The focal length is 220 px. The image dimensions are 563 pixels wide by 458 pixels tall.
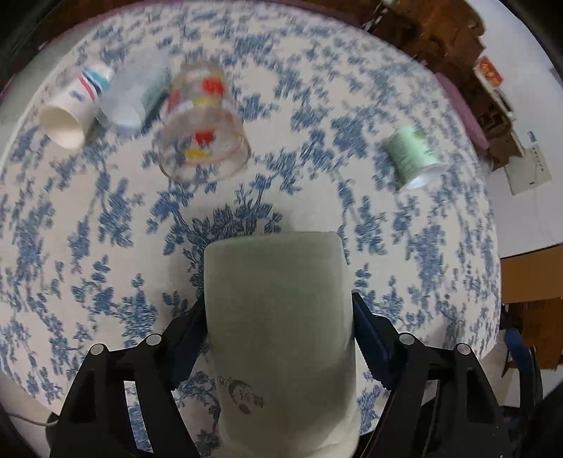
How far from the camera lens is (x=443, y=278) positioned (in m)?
0.221

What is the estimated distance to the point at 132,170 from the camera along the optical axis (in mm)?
153

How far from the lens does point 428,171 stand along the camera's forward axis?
0.674 ft

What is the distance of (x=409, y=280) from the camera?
20.4 centimetres

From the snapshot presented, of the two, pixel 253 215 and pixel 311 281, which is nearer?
pixel 311 281

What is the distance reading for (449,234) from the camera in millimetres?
240

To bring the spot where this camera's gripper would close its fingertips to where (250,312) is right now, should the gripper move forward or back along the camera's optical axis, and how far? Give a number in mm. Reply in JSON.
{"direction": "back", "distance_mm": 48}

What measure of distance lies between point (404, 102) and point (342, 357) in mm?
409

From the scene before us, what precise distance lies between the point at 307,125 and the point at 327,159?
0.045m

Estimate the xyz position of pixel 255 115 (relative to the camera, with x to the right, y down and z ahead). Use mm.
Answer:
(-26, -126, 194)

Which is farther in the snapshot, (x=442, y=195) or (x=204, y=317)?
(x=442, y=195)

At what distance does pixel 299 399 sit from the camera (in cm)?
7.0

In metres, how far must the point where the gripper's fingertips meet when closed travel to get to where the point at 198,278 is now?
0.066

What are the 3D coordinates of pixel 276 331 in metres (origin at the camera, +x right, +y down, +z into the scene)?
(-0.002, 0.036, 0.079)

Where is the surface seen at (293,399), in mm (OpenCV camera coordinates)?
(5, 65, 70)

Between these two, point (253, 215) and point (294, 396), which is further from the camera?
point (253, 215)

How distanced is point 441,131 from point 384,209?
29.9 cm

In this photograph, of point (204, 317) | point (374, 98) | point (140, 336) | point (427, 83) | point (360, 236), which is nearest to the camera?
point (204, 317)

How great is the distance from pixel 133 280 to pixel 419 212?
30.7 centimetres

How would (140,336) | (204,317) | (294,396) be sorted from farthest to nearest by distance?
(140,336), (204,317), (294,396)

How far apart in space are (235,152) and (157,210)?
84 mm

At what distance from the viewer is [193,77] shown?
0.124 meters

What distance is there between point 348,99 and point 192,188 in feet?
0.764

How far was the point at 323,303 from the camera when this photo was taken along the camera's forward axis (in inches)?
3.20

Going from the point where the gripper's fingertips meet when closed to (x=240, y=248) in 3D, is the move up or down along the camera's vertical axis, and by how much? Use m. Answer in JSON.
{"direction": "up", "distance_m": 0.031}

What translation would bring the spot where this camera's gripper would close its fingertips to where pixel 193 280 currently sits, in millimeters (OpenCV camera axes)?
(-66, -4, 21)

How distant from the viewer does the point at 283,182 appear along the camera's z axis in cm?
18.6
